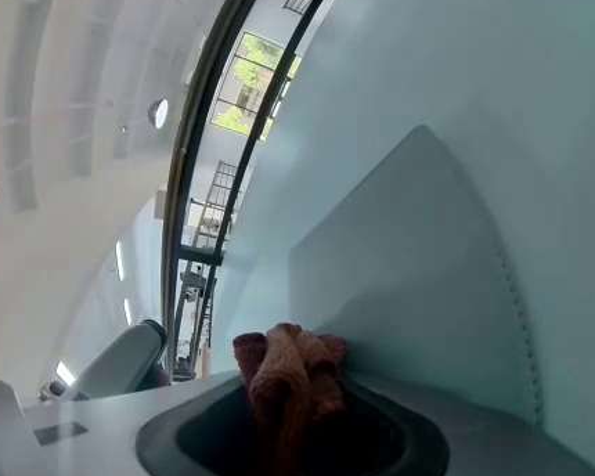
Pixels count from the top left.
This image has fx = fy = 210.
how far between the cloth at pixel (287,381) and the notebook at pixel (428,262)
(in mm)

Roughly 73 mm

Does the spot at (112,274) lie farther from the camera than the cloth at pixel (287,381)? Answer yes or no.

Yes

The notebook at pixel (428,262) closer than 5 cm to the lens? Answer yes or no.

No

